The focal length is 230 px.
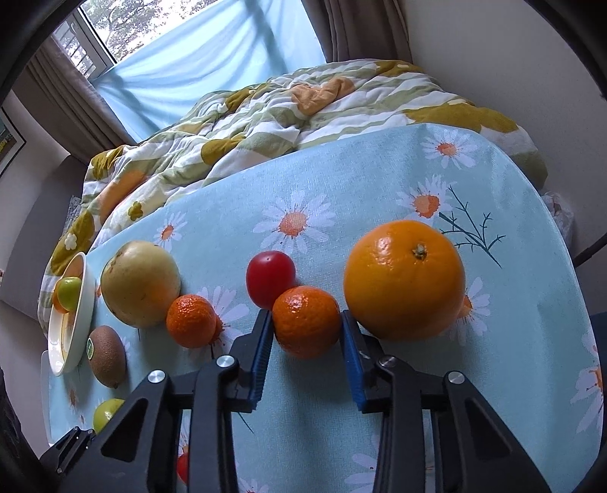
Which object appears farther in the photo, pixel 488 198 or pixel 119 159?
pixel 119 159

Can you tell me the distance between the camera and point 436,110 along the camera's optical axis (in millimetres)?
326

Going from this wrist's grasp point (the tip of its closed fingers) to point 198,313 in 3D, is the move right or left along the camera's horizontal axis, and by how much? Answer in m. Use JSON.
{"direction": "left", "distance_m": 0.065}

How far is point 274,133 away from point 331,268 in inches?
18.52

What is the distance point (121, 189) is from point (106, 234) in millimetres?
189

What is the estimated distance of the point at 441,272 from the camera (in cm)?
7.9

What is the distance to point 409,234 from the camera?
0.296 feet

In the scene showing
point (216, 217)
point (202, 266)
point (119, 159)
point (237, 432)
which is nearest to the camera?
point (237, 432)

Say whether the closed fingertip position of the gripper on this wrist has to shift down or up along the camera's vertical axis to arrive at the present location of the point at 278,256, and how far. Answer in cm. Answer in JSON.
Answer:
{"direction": "up", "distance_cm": 3.8}

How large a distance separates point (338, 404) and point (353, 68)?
1.036 metres

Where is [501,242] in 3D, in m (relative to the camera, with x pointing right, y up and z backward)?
(0.131, 0.011, -0.114)

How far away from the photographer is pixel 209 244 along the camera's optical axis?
18.9cm

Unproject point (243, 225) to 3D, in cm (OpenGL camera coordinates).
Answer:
(-5.0, 2.8, -18.6)

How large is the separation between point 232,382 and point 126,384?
0.591ft

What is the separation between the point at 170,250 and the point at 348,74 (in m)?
0.806

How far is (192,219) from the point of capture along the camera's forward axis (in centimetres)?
21.4

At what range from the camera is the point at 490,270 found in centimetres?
11.0

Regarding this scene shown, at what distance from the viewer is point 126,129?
992 millimetres

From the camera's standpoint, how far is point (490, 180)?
12.9 cm

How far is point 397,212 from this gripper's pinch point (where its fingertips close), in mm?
95

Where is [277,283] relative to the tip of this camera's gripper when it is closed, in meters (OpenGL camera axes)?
(-0.016, 0.023, 0.000)

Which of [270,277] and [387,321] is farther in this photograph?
[270,277]

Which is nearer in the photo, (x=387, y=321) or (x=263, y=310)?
(x=387, y=321)

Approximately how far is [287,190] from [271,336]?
127 mm

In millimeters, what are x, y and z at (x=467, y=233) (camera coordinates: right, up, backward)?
(108, 17, -126)

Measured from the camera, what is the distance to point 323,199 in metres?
0.173

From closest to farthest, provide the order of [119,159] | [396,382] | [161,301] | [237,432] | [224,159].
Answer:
1. [396,382]
2. [237,432]
3. [161,301]
4. [224,159]
5. [119,159]
